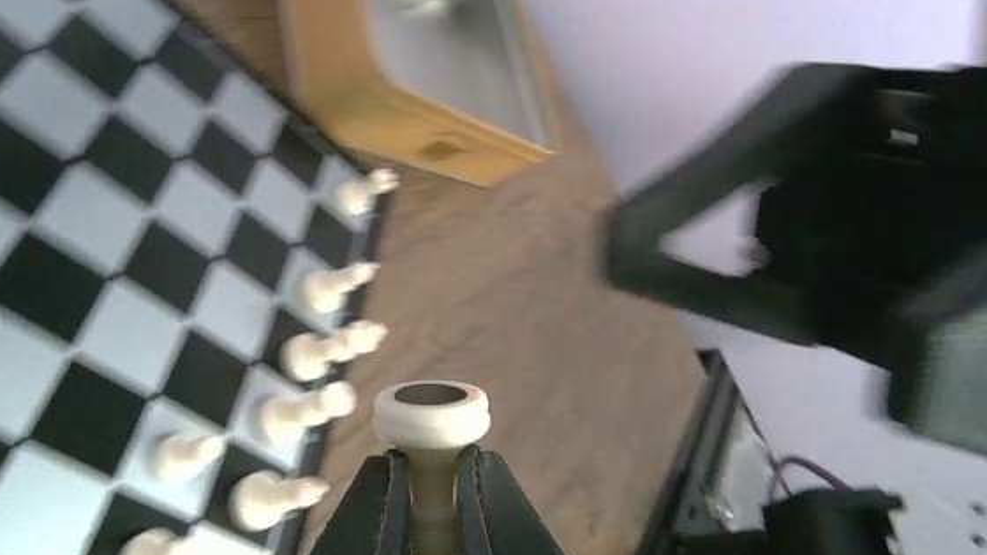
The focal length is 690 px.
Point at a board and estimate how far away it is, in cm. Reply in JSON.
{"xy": [99, 212], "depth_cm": 24.8}
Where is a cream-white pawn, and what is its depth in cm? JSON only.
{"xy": [284, 414], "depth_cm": 26.3}
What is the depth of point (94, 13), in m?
0.28
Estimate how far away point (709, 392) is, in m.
0.69
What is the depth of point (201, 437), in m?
0.25
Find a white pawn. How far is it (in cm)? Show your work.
Pixel: (265, 497)
Edge pixels: (265, 471), (286, 514)
Span in the image = √((286 − 265)² + (514 − 471)²) = 48 px
True span ≈ 1.8 cm
Depth = focal length × true span ÷ span in the image = 690 × 1.8 ÷ 48 = 25.9 cm
